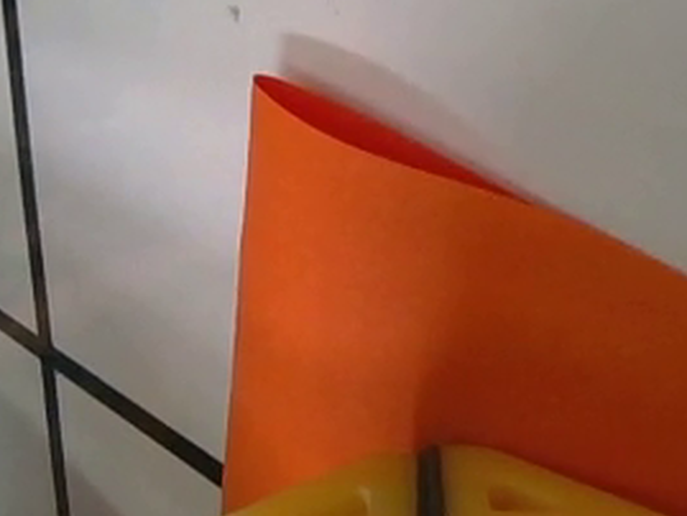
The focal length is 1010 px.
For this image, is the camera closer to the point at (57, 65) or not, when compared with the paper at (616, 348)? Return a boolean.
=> False
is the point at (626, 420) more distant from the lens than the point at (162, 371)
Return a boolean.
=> False
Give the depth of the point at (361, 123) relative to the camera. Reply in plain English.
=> Depth: 9.0 cm.
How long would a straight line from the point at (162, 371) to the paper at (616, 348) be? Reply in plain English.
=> Roughly 6.7 cm in a straight line.
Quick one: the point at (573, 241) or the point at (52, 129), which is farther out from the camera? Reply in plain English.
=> Probably the point at (52, 129).
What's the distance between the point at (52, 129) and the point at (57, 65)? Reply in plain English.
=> Straight line: 0.9 cm.
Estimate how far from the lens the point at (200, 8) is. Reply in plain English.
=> 10.1 cm or so.
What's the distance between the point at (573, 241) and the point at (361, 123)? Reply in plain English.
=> approx 2.3 cm
